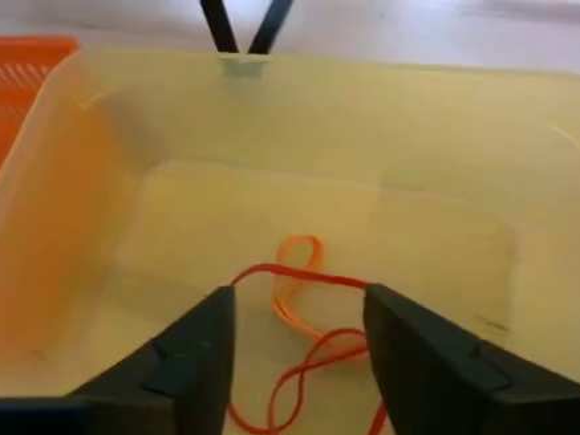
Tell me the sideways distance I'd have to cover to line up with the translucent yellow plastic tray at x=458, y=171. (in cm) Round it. Right by 6 centimetres
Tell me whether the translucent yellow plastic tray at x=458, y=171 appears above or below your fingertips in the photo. Above
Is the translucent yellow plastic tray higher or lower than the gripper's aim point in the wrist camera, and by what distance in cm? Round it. Up by 2 centimetres
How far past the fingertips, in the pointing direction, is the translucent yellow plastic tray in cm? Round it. 6 centimetres
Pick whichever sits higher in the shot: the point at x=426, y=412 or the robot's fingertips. The robot's fingertips
